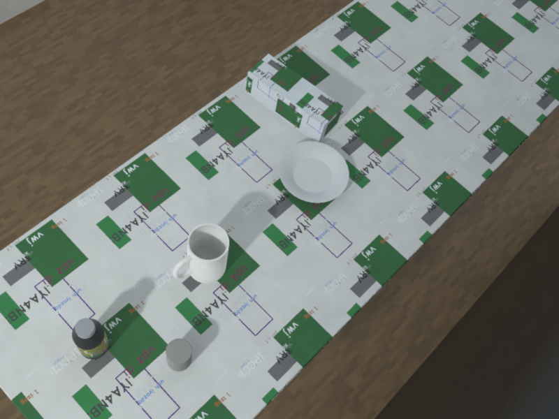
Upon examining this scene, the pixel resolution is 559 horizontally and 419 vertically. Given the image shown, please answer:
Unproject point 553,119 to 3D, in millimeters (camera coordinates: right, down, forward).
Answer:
(1128, -369, 2537)

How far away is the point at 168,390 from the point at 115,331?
142mm

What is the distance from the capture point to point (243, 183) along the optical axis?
4.154 ft

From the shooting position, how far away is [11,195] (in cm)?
207.9

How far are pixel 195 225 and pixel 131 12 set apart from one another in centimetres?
160.1

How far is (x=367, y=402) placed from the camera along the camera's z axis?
1918 mm

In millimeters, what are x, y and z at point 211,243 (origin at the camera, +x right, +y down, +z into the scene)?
(-129, 64, 1165)

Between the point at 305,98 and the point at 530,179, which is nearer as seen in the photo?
the point at 305,98

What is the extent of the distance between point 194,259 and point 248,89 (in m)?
0.457

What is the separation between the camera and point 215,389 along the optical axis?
107.3 centimetres

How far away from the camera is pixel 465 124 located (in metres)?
1.410

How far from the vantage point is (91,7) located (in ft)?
8.179

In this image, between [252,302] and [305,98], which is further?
[305,98]

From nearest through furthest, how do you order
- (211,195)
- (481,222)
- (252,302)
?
(252,302), (211,195), (481,222)

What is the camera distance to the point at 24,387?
103.5 cm

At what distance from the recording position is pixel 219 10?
8.442ft

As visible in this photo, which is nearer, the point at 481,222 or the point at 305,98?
the point at 305,98

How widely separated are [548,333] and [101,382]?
72.2cm

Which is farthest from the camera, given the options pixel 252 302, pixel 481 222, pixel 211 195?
pixel 481 222

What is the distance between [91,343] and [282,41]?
181.8 cm

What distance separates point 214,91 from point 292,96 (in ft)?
3.742

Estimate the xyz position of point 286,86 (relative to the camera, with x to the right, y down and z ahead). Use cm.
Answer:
(1.6, -25.9, 130.5)

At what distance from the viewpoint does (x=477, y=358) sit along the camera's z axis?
1.224 meters
